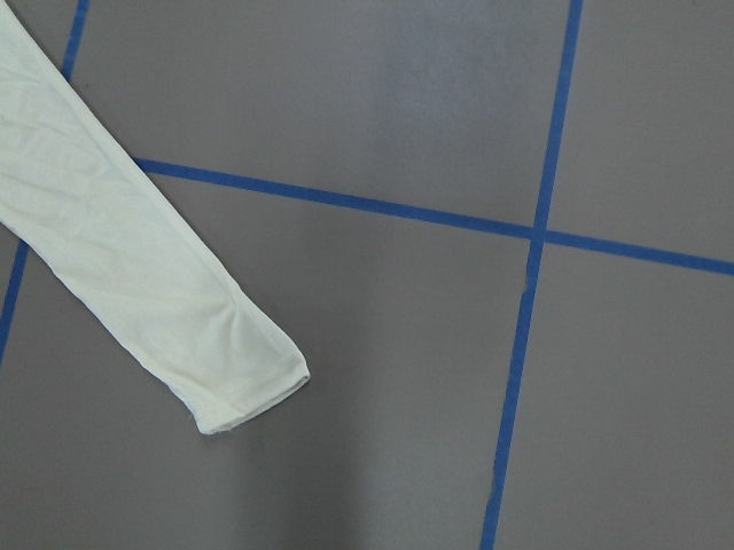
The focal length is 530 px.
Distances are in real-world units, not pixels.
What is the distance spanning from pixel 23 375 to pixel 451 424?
1.105ft

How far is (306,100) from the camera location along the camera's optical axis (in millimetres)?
426

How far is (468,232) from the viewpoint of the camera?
412 millimetres

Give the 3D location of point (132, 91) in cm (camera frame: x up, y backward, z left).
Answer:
(14.9, -43.3, 19.3)

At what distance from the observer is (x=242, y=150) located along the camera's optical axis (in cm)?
42.5

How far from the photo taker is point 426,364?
0.405m

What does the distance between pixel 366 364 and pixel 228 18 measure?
0.992 feet

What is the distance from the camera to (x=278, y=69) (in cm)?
42.9

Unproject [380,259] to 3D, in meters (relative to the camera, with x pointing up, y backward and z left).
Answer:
(0.011, -0.413, -0.009)

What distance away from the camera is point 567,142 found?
1.359ft

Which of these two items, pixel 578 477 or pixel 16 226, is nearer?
pixel 578 477

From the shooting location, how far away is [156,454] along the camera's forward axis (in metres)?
0.408

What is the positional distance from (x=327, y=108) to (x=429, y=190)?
10.6cm

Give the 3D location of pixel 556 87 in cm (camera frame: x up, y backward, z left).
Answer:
(14.7, -41.8, -14.9)

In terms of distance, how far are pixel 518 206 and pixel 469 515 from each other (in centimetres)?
23.6

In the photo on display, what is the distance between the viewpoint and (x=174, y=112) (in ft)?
1.410

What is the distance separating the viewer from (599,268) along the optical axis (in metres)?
0.405

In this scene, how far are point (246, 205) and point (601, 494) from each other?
1.141 ft

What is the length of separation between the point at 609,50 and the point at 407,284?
0.245 metres

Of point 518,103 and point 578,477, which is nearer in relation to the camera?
point 578,477

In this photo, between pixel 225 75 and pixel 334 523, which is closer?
pixel 334 523
